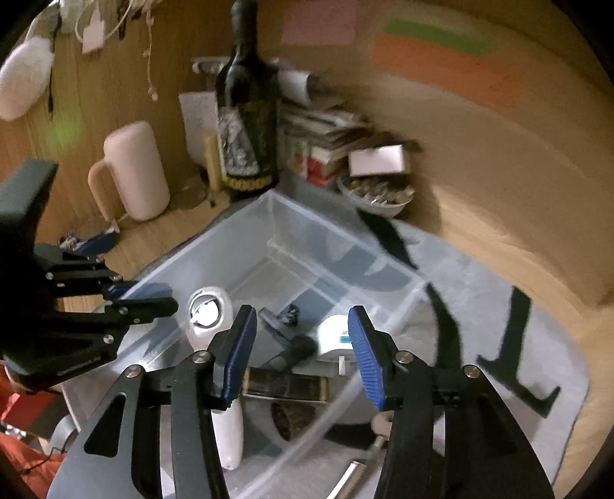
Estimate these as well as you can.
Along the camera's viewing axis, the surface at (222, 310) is 18.1 centimetres out.
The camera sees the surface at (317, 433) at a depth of 9.5 centimetres.
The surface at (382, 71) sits 25.1 centimetres from the camera.
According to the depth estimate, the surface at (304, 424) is 14.3 centimetres from the camera.
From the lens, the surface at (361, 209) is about 29.7 centimetres away.
